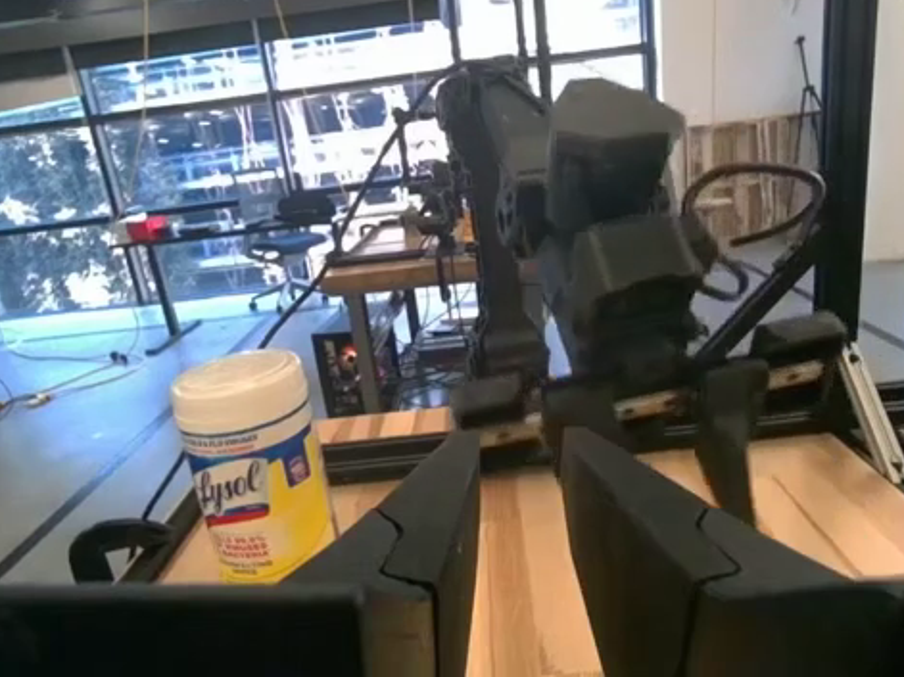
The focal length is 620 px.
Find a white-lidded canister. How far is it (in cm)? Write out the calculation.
Location: (240, 396)
Opposite edges: (192, 484), (320, 451)
Span in the image = √((320 − 192)² + (484 − 451)²) = 132 px
Real span ≈ 10.2 cm
Depth = focal length × real span ÷ span in the image = 620 × 10.2 ÷ 132 = 47.9 cm
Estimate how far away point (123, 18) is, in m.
4.333
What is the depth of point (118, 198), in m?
4.701
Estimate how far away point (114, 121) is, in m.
4.556
